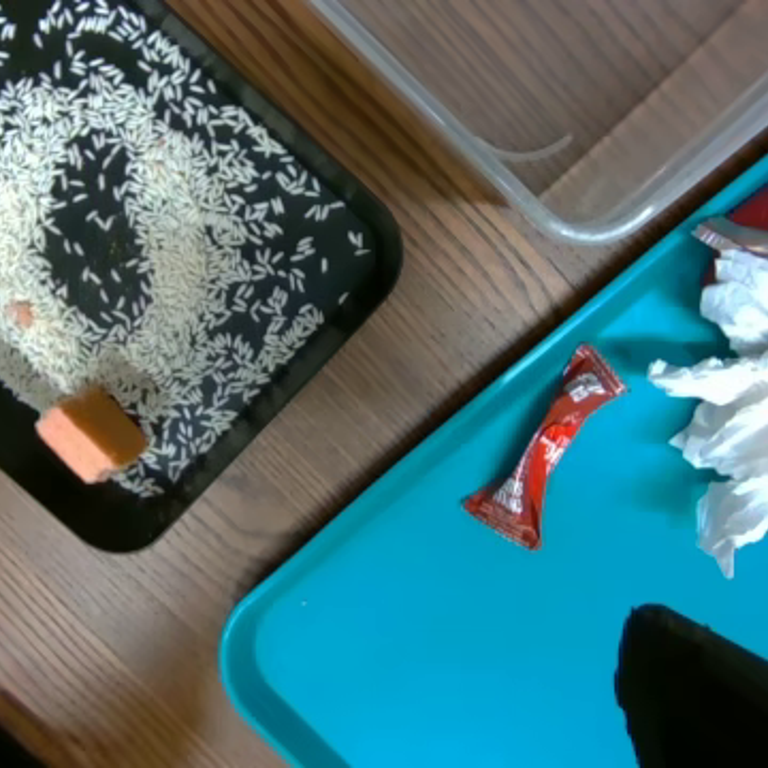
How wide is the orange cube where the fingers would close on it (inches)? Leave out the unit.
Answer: 1.5
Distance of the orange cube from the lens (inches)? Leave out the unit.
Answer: 11.4
